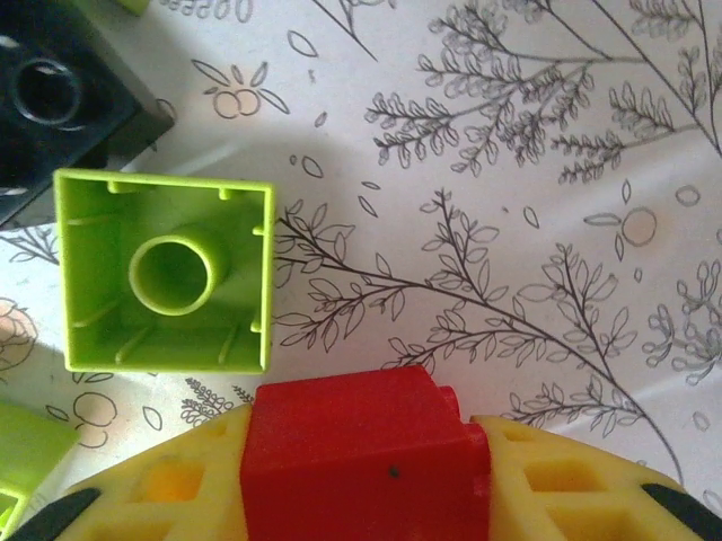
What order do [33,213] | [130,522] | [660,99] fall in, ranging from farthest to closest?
[660,99], [33,213], [130,522]

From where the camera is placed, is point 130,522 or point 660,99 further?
point 660,99

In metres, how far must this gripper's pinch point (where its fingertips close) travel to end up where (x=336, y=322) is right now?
0.03

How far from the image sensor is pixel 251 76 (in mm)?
86

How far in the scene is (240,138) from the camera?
8.8cm

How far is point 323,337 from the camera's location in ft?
0.32

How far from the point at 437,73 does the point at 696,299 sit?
0.09 meters

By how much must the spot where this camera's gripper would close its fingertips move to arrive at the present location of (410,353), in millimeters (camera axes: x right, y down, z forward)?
(9, -16, 9)

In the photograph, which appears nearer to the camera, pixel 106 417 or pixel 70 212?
pixel 70 212

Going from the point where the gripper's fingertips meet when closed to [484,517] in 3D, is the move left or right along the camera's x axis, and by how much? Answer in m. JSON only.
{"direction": "right", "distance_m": 0.017}

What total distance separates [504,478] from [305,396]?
43 mm

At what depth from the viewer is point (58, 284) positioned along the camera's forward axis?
0.290 ft

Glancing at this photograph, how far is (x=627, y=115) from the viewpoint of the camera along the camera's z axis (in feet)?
0.32

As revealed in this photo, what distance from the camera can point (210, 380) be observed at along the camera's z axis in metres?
0.10

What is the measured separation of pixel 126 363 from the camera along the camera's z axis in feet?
0.23

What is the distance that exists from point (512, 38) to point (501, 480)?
0.276 feet

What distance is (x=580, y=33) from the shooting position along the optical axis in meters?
0.09

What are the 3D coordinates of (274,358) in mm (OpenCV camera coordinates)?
(-20, 20, 98)

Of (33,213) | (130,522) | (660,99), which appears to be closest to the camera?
(130,522)

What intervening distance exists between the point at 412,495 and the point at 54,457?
0.07m

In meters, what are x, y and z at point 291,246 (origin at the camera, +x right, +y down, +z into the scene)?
(-0.015, -0.005, 0.093)

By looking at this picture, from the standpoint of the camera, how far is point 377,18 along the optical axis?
0.09m

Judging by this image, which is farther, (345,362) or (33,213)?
(345,362)

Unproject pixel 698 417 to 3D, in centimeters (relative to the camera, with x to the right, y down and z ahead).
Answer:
(9.0, 4.0, 11.7)

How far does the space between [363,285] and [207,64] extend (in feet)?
0.18

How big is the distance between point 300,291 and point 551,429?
2.88 inches

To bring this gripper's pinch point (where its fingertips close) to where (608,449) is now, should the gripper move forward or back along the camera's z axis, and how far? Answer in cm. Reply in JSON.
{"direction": "forward", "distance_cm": 2.2}
